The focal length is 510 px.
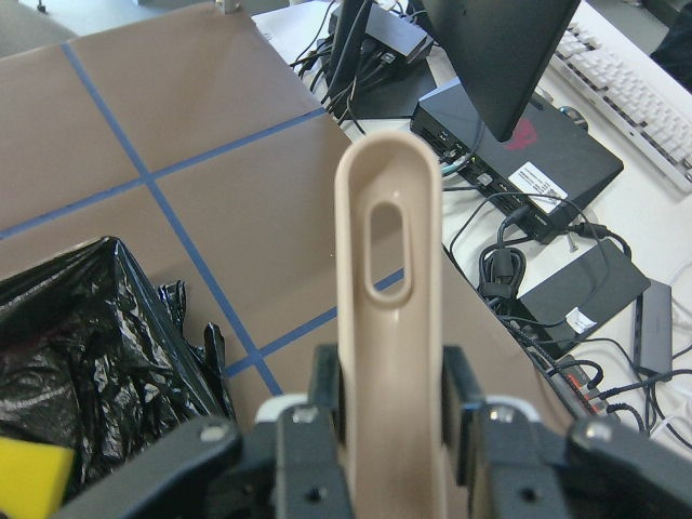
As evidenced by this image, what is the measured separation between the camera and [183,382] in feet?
1.264

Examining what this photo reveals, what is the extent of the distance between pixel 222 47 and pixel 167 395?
1.596ft

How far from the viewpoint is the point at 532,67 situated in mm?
480

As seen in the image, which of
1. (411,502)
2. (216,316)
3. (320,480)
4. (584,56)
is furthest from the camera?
(584,56)

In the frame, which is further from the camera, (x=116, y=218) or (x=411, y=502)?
(x=116, y=218)

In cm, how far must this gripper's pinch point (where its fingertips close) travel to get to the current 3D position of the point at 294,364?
34.1

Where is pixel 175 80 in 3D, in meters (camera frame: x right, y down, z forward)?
(-0.227, -0.225, 0.643)

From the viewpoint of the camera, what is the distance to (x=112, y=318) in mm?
408

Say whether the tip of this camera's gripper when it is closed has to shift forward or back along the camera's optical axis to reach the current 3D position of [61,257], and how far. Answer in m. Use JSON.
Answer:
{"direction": "forward", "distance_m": 0.229}

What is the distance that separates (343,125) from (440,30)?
0.593ft

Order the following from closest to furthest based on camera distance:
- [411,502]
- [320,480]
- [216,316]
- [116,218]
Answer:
1. [320,480]
2. [411,502]
3. [216,316]
4. [116,218]

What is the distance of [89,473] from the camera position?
392mm

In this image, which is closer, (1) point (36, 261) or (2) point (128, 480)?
(2) point (128, 480)

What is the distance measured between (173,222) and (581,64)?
72.0cm

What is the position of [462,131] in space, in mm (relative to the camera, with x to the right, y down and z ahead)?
(150, -176, 703)

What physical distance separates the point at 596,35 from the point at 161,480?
103.6cm

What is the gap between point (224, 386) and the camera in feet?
1.409

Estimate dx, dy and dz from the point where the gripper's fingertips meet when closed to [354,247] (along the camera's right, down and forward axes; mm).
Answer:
(-12, -42, 4)

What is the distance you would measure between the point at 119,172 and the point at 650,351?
0.650m

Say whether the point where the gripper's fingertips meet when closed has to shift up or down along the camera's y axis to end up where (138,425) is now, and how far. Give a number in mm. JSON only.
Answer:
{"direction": "down", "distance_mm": 97}

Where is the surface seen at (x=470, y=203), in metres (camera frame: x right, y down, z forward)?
(0.160, -0.074, 0.698)

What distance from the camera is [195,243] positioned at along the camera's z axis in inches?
21.10

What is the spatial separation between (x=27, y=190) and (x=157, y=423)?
1.017ft

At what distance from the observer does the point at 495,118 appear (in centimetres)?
57.1

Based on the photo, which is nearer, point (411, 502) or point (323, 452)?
point (323, 452)

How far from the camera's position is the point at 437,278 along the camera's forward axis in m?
0.146

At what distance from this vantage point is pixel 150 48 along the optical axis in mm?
664
